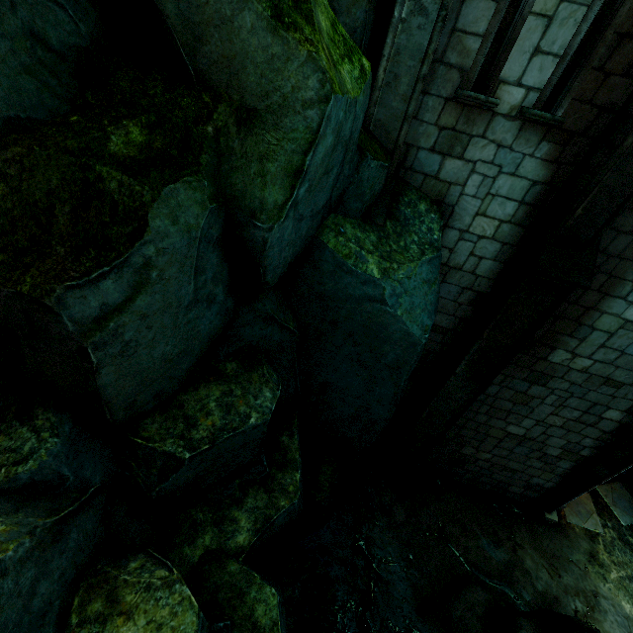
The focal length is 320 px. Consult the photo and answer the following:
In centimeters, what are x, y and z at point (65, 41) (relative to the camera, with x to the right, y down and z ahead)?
(-169, -186, 214)

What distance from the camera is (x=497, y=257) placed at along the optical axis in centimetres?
553

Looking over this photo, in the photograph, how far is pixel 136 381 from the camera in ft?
8.59

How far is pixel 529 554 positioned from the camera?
27.5ft

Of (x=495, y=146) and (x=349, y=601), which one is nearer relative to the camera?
(x=495, y=146)

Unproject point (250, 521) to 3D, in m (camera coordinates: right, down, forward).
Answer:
(-0.75, 2.33, 3.59)

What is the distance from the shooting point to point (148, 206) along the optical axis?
2.10 metres

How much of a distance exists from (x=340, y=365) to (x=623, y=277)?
497cm

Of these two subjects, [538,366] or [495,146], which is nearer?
[495,146]

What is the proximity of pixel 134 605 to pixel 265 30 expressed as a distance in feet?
13.5

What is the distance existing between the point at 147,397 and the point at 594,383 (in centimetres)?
820

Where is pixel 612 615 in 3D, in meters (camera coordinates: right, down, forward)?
(7.21, 7.28, 7.70)

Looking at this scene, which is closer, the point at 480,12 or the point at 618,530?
the point at 480,12

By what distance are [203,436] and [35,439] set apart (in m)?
1.25

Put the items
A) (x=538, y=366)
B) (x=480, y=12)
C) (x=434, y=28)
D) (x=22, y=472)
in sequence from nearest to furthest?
(x=22, y=472), (x=434, y=28), (x=480, y=12), (x=538, y=366)

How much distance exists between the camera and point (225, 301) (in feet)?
10.3

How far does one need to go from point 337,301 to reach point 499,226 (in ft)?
10.2

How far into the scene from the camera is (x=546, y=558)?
8367 mm

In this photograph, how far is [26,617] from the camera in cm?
178

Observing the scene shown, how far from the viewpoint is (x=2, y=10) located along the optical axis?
1797 millimetres

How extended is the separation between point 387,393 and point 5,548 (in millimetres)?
4600

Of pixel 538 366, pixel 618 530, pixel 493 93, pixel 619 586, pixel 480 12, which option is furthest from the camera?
pixel 618 530

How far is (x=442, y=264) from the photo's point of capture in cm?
580
